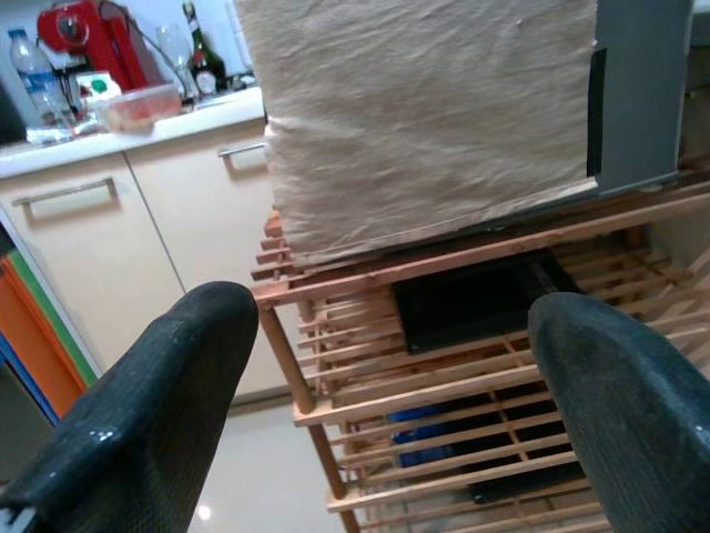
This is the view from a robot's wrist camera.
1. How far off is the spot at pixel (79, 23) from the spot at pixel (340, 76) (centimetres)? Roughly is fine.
Around 91 centimetres, point to point.
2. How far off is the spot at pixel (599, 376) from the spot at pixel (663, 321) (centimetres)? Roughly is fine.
Around 74 centimetres, point to point.
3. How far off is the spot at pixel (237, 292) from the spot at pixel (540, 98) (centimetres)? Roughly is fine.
Around 42 centimetres, point to point.
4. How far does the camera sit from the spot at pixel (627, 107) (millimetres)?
It's 449 millimetres away.
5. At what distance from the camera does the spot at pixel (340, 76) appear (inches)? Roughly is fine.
Somewhere near 16 inches.
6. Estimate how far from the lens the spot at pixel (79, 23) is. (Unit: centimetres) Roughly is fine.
99 centimetres from the camera.
